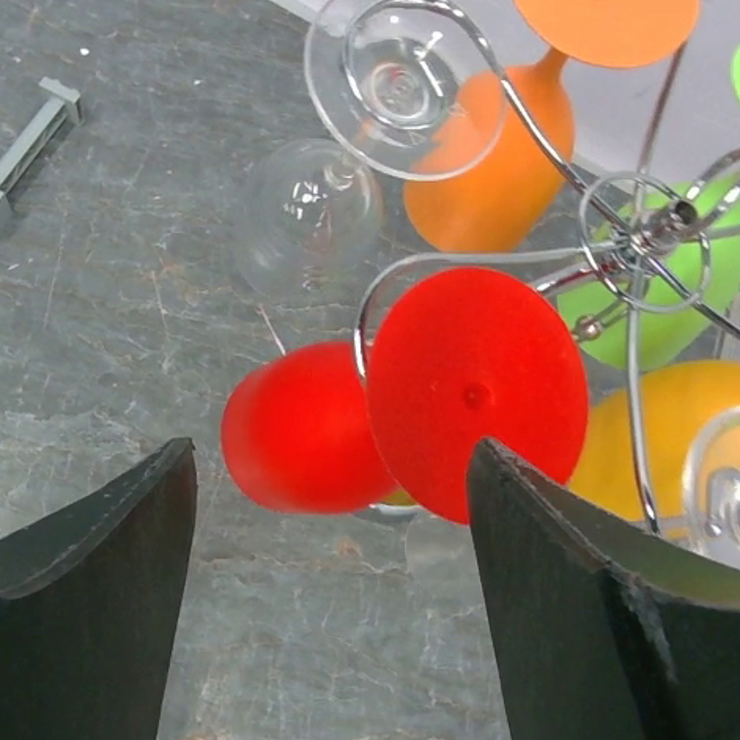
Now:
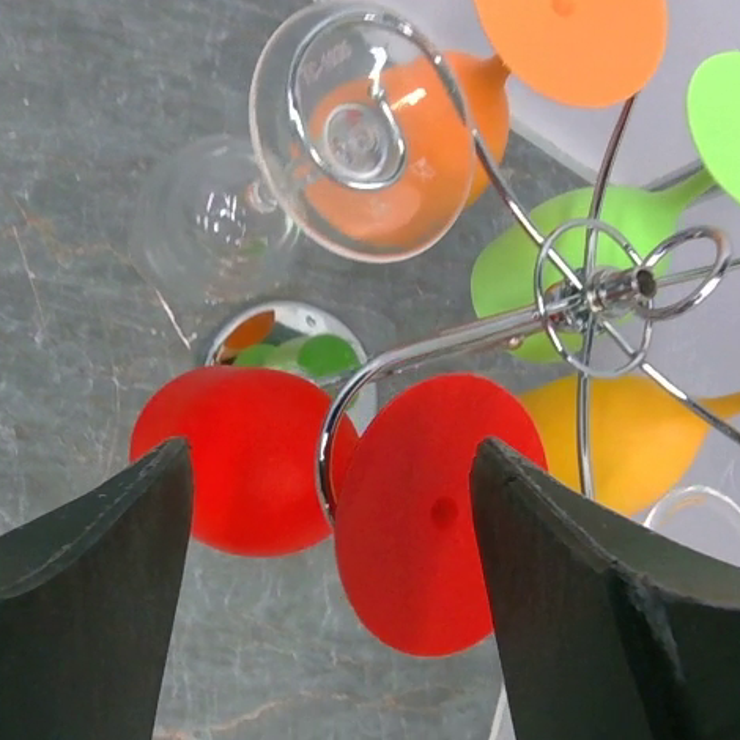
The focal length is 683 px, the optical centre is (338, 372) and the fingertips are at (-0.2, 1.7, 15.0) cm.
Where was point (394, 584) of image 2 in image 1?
[428, 462]
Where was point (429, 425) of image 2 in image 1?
[461, 315]
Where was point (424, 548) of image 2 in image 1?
[457, 426]
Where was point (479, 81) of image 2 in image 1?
[533, 78]
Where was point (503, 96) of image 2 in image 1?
[561, 92]
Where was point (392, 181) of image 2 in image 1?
[437, 121]
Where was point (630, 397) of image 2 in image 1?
[714, 374]
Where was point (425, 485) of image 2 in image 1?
[459, 370]
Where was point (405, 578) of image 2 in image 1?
[439, 451]
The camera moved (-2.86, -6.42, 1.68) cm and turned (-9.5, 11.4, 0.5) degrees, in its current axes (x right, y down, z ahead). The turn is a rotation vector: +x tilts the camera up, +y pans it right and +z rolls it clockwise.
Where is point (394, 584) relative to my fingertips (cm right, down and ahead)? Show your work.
In image 1: (428, 462)
Lens distortion: small
With the camera's turn undone = (428, 462) rotated by (9.5, -11.4, -0.5) degrees = (291, 347)
Shift in y = 347 - 584 = -237 px
Pixels from centre = 347 - 372 = -25 px
Depth = (focal length * move down - pixels from centre * move ahead) / shift = (683 * (-6.42) - (-25) * 1.68) / (-237) = (-4384.86 - (-42)) / (-237) = -4342.86 / (-237) = 18.3 cm
Right of the camera = (x - centre x) * depth / focal length = (394 - 338) * 18.3 / 683 = 1.5 cm
Down from the camera = (y - centre y) * depth / focal length = (584 - 372) * 18.3 / 683 = 5.7 cm
From the fingertips = (right, down, depth) - fingertips = (1.5, 5.7, 18.3) - (-0.2, 1.7, 15.0) = (1.7, 4.0, 3.3) cm
Would the fingertips close on that exact spot? no
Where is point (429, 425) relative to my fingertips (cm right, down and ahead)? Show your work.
In image 1: (461, 315)
Lens distortion: small
With the camera's turn undone = (461, 315) rotated by (9.5, -11.4, -0.5) degrees = (324, 199)
Shift in y = 199 - 425 = -226 px
Pixels from centre = 199 - 372 = -173 px
Depth = (focal length * move down - pixels from centre * move ahead) / shift = (683 * (-6.42) - (-173) * 1.68) / (-226) = (-4384.86 - (-290.64)) / (-226) = -4094.22 / (-226) = 18.1 cm
Right of the camera = (x - centre x) * depth / focal length = (429 - 338) * 18.1 / 683 = 2.4 cm
Down from the camera = (y - centre y) * depth / focal length = (425 - 372) * 18.1 / 683 = 1.4 cm
From the fingertips = (right, down, depth) - fingertips = (2.4, 1.4, 18.1) - (-0.2, 1.7, 15.0) = (2.6, -0.3, 3.1) cm
Would the fingertips close on that exact spot? no
